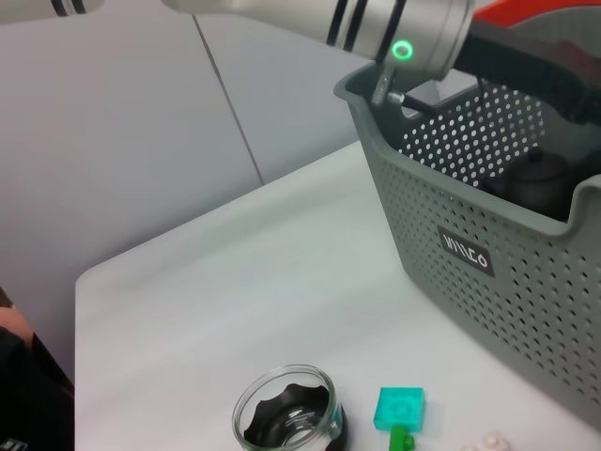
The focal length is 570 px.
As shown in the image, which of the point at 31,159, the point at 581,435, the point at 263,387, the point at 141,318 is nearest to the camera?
the point at 581,435

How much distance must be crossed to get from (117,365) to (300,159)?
1.423 ft

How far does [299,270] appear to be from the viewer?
62.1 cm

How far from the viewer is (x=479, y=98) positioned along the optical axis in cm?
54.7

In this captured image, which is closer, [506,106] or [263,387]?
[263,387]

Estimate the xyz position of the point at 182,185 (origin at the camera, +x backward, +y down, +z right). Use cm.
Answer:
(-85.2, -6.4, -18.5)

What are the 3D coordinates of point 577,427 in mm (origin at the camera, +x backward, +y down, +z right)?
(-358, 124, 169)

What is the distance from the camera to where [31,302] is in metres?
0.852

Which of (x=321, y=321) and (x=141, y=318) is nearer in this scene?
(x=321, y=321)

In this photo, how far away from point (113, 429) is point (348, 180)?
42.0 centimetres

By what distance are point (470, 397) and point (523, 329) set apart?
7.2 cm

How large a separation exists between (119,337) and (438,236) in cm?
39.5

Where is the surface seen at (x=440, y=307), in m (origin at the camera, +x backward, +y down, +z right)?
(-0.487, 0.068, 0.115)

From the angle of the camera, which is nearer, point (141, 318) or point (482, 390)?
point (482, 390)

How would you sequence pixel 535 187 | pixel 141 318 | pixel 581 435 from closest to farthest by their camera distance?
1. pixel 581 435
2. pixel 535 187
3. pixel 141 318

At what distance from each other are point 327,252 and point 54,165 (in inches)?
16.21

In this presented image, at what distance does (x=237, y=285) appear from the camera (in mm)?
640

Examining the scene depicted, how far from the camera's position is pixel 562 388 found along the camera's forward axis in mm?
360

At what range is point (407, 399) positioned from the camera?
0.409 metres

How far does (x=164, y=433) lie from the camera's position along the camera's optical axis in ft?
1.587

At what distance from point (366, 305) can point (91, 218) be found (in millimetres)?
481

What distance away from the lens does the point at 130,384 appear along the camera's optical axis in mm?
559

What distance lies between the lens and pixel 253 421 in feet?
1.387
